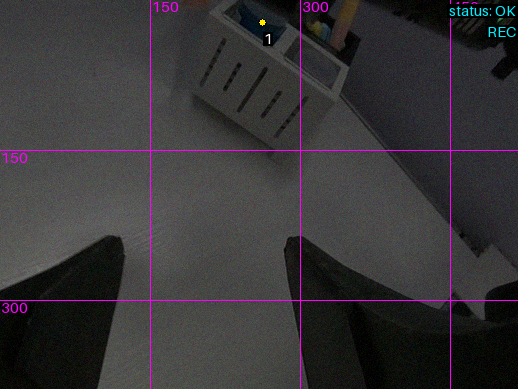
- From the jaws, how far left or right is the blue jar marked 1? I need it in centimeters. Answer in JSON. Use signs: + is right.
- {"right_cm": 6.1}
